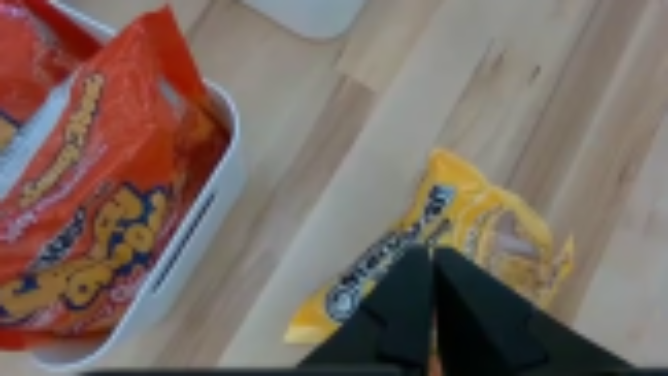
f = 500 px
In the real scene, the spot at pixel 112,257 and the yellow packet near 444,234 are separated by 16.5 cm, point to point.
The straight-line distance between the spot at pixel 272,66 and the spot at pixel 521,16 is 17.9 cm.
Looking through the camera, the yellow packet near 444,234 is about 27.7 cm away.
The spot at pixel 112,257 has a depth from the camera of 20.6 cm.
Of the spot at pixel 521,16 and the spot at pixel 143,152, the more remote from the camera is the spot at pixel 521,16.
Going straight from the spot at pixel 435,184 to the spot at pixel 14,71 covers 20.7 cm.
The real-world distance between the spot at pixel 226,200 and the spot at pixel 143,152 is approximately 10.7 cm.
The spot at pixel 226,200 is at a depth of 28.9 cm.
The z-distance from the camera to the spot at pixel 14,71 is 22.9 cm.
